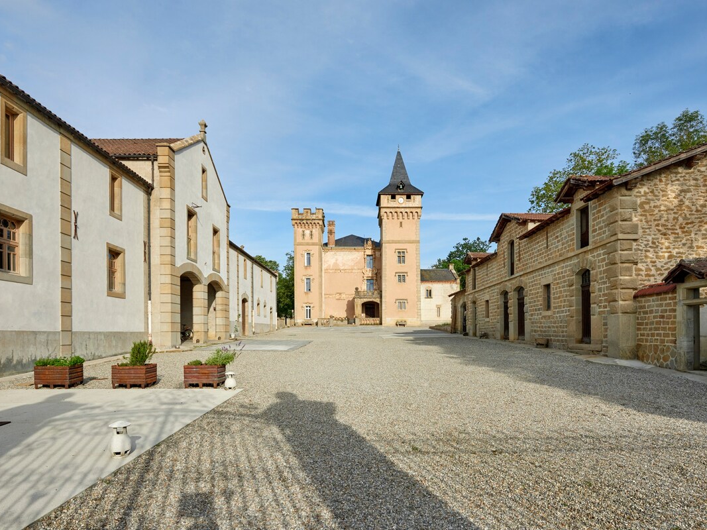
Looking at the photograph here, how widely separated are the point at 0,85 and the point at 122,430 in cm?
1009

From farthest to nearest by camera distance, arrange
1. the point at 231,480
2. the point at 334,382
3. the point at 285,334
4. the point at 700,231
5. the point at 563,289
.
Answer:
the point at 285,334
the point at 563,289
the point at 700,231
the point at 334,382
the point at 231,480

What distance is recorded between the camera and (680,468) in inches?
172

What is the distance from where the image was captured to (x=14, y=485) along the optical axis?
13.3 feet

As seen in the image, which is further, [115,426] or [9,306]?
[9,306]

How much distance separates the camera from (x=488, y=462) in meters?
4.63

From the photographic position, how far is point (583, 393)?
8.36 meters

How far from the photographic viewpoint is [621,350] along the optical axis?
43.4ft

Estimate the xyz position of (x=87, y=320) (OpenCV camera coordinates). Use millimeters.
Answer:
(-8008, 1690, 14539)

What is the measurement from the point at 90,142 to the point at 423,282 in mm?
49468

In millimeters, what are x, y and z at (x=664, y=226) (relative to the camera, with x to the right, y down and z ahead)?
(9024, -1122, 13380)

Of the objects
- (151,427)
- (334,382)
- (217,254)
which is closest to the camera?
(151,427)

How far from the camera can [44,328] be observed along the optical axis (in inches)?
489

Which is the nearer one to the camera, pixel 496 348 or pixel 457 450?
pixel 457 450

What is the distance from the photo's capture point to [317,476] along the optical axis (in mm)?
4300

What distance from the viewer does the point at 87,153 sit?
1477cm

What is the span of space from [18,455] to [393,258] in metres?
50.8

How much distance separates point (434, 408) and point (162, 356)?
1208 centimetres

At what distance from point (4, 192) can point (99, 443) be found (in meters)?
8.52

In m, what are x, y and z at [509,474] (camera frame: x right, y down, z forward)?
(1.45, 1.93, 4.31)

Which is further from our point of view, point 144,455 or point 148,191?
point 148,191

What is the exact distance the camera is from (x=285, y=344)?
68.0 ft

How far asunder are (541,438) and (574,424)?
90cm
